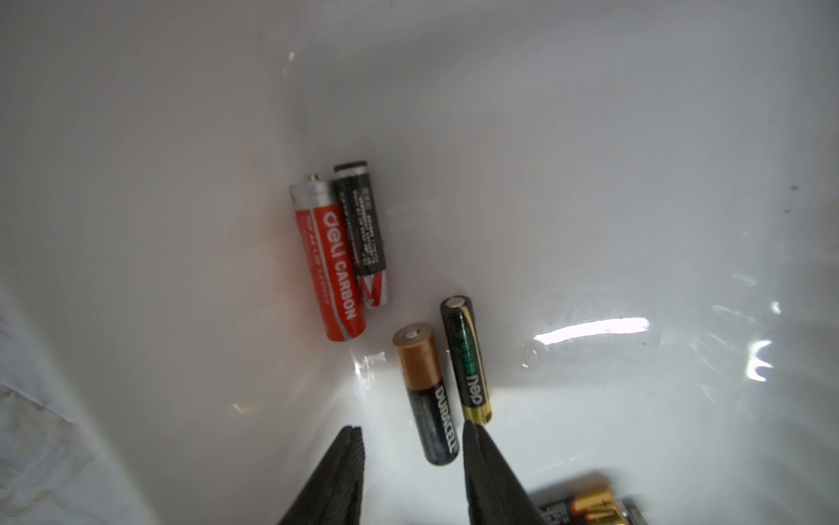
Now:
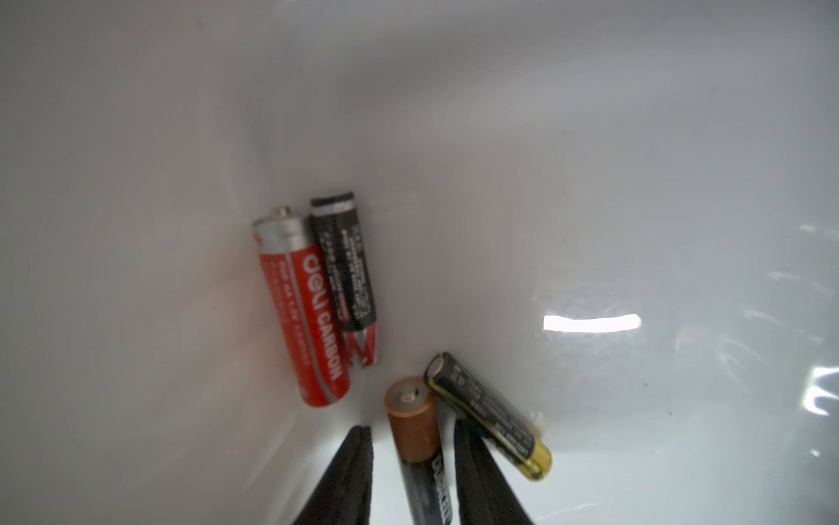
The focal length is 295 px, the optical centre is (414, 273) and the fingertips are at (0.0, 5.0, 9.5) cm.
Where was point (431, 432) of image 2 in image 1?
[433, 364]
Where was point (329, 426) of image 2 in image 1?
[349, 366]
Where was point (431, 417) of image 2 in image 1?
[431, 352]
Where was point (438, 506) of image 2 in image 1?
[444, 435]
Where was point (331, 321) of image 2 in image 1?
[346, 269]
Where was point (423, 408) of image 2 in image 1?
[423, 341]
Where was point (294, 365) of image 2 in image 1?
[319, 305]
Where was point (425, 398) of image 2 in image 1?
[425, 334]
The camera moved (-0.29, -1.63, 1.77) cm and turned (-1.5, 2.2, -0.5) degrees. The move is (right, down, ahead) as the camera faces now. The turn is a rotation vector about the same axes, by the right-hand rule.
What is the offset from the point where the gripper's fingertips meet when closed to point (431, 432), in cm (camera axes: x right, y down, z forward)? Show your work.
Match in image 1: (433, 364)
Lens distortion: small
With the camera's turn undone = (433, 364) rotated by (1.5, -2.2, 0.5) degrees = (421, 356)
Disparity in y = 356 - 432 = -76 px
Pixels from centre = 356 - 273 = 83 px
Depth = (focal length * move down - pixels from centre * move ahead) / disparity = (295 * (-1.63) - 83 * 1.77) / (-76) = (-480.85 - 146.91) / (-76) = -627.76 / (-76) = 8.3 cm
Right of the camera ≈ 0.5 cm
Down from the camera ≈ 4.1 cm
Offset = (right, down, depth) - fingertips = (0.5, 4.1, 8.3) - (0.0, 5.0, 9.5) = (0.5, -0.9, -1.2) cm
Between the fingers? maybe
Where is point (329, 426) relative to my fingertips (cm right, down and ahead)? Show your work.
Match in image 1: (349, 366)
Lens distortion: small
With the camera's turn undone = (349, 366) rotated by (1.5, -2.2, 0.5) degrees = (337, 358)
Disparity in y = 358 - 426 = -68 px
Pixels from centre = 358 - 273 = 85 px
Depth = (focal length * move down - pixels from centre * move ahead) / disparity = (295 * (-1.63) - 85 * 1.77) / (-68) = (-480.85 - 150.45) / (-68) = -631.3 / (-68) = 9.3 cm
Right of the camera ≈ -2.7 cm
Down from the camera ≈ 4.5 cm
Offset = (right, down, depth) - fingertips = (-2.7, 4.5, 9.3) - (0.0, 5.0, 9.5) = (-2.7, -0.5, -0.2) cm
Between the fingers? maybe
